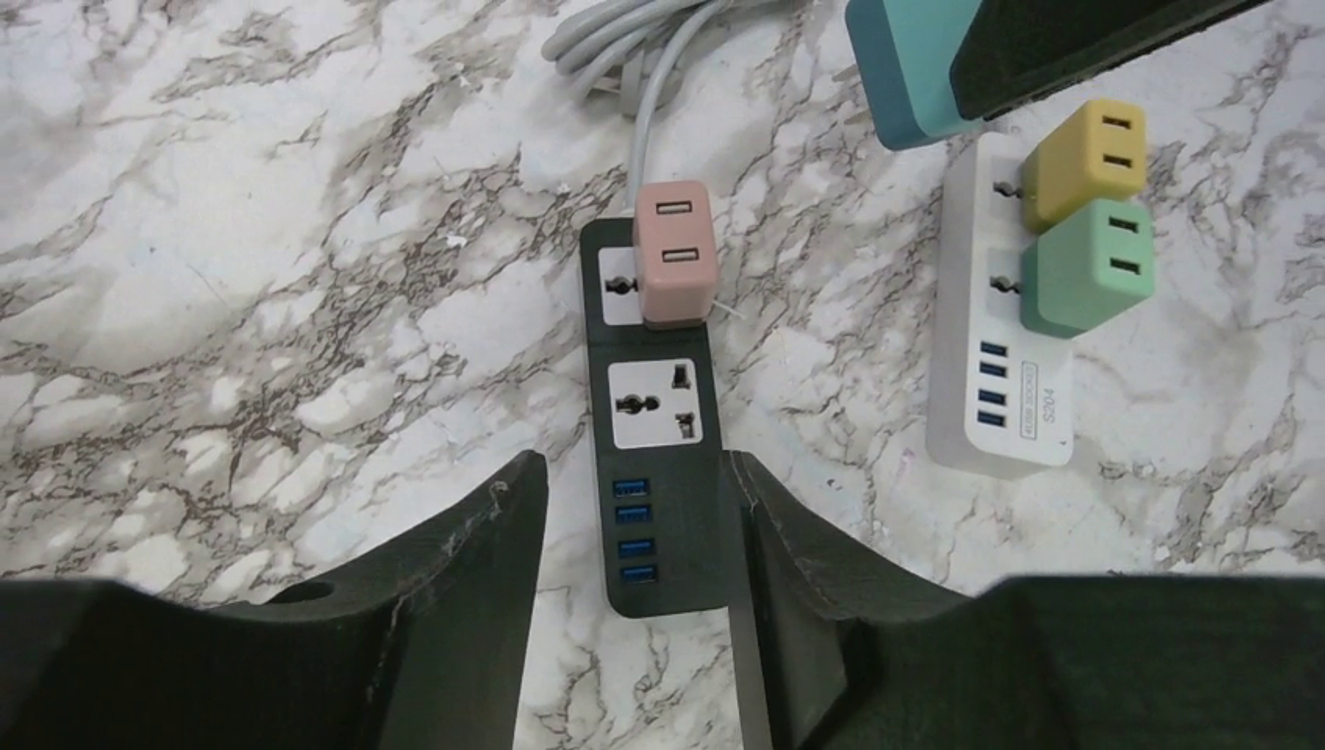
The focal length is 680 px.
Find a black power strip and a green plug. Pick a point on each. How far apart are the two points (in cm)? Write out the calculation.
Black power strip: pixel (655, 421), depth ~ 25.8 cm
Green plug: pixel (1088, 264), depth ~ 25.3 cm
Difference across the image ~ 17.4 cm
Depth difference = 25.8 - 25.3 = 0.5 cm
Straight-line distance = sqrt(difference across the image**2 + depth difference**2) = sqrt(17.4**2 + 0.5**2) = 17.4 cm
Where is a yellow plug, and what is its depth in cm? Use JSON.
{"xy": [1083, 164], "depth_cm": 26.7}
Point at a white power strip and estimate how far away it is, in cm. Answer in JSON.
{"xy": [1000, 366], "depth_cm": 28.5}
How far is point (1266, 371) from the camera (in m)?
0.34
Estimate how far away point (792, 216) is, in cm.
32.8
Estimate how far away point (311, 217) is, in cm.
29.7
